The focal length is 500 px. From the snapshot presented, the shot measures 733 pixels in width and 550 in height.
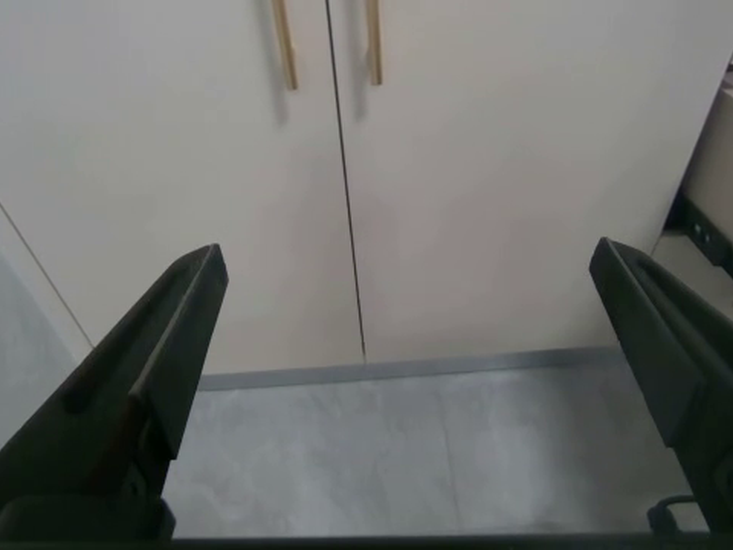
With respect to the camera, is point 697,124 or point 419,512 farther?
point 419,512

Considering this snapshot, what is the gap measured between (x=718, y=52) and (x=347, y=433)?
0.73 m

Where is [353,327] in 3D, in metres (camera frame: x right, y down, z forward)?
(-0.020, 0.081, 0.758)

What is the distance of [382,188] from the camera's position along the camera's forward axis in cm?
59.0

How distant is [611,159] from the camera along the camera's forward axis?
575 mm

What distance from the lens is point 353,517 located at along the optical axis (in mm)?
747

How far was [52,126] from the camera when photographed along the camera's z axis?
20.24 inches

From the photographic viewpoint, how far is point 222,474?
0.81 metres

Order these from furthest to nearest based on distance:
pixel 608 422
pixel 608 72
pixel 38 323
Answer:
pixel 608 422, pixel 38 323, pixel 608 72

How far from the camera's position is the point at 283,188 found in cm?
58.3

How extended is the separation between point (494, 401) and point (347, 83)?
62.1cm

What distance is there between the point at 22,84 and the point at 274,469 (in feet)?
2.08

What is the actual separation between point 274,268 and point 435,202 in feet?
0.76

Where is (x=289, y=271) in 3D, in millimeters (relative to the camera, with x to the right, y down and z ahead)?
(-104, -5, 671)

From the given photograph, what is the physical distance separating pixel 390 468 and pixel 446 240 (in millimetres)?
398

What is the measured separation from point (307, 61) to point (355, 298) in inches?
13.26

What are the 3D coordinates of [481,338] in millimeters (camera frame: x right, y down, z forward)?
(185, 102, 792)

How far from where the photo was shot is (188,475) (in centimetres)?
80.7

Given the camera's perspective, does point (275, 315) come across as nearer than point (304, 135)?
No

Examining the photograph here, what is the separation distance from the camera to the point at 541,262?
2.244 ft

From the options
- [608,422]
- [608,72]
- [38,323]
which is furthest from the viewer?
[608,422]

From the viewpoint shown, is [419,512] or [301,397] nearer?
[419,512]

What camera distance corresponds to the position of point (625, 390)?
2.872 ft
